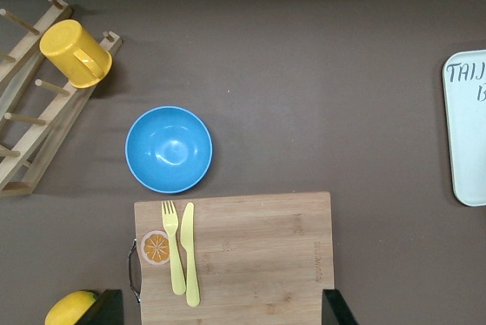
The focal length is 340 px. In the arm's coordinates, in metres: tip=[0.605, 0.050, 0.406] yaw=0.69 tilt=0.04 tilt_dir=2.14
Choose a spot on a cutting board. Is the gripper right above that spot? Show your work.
Cutting board: pixel (263, 246)
Spot straight below the gripper: (237, 195)
Offset right in the picture: about 0.042 m
Offset up in the picture: about -0.085 m
Picture right, in the arm's axes = (cos(yaw), sin(yaw)) = (cos(0.69), sin(0.69)) = (0.771, 0.637)
Picture up, in the arm's axes = (-sin(yaw), cos(yaw)) = (-0.637, 0.771)
Move = offset right * picture right + offset up * picture up = 0.042 * (0.771, 0.637) + (-0.085) * (-0.637, 0.771) = (0.087, -0.039) m
New position = tip + move = (0.605, 0.050) + (0.087, -0.039) = (0.692, 0.011) m
Distance to move = sqrt(0.087^2 + (-0.039)^2) = 0.095 m
Lined up (within 0.02 m)? 0.095 >= 0.02, so no
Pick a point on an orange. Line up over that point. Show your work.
Orange: pixel (156, 247)
Spot straight below the gripper: (237, 195)
Offset right in the picture: about -0.137 m
Offset up in the picture: about -0.085 m
Picture right, in the arm's axes = (cos(yaw), sin(yaw)) = (cos(0.69), sin(0.69)) = (0.771, 0.637)
Picture up, in the arm's axes = (-sin(yaw), cos(yaw)) = (-0.637, 0.771)
Move = offset right * picture right + offset up * picture up = -0.137 * (0.771, 0.637) + (-0.085) * (-0.637, 0.771) = (-0.051, -0.153) m
New position = tip + move = (0.605, 0.050) + (-0.051, -0.153) = (0.554, -0.103) m
Distance to move = sqrt((-0.051)^2 + (-0.153)^2) = 0.161 m
Lined up to begin with (within 0.02 m)? 0.161 >= 0.02, so no
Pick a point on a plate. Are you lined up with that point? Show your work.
Plate: pixel (169, 144)
Spot straight below the gripper: (237, 195)
Offset right in the picture: about -0.114 m
Offset up in the picture: about 0.088 m
Picture right, in the arm's axes = (cos(yaw), sin(yaw)) = (cos(0.69), sin(0.69)) = (0.771, 0.637)
Picture up, in the arm's axes = (-sin(yaw), cos(yaw)) = (-0.637, 0.771)
Move = offset right * picture right + offset up * picture up = -0.114 * (0.771, 0.637) + 0.088 * (-0.637, 0.771) = (-0.144, -0.005) m
New position = tip + move = (0.605, 0.050) + (-0.144, -0.005) = (0.461, 0.045) m
Distance to move = sqrt((-0.144)^2 + (-0.005)^2) = 0.144 m
Lined up (within 0.02 m)? 0.144 >= 0.02, so no
